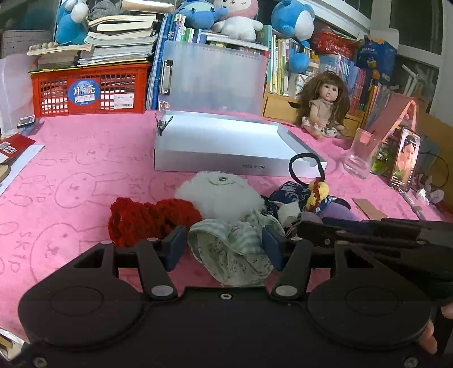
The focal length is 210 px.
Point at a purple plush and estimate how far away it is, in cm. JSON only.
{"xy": [334, 210], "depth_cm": 22.7}
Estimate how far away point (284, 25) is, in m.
0.58
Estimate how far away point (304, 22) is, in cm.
57.9
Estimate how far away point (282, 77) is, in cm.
69.9
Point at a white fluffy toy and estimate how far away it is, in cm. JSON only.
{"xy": [220, 196], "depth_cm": 21.6}
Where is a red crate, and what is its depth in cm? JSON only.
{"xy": [324, 42], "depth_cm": 65.6}
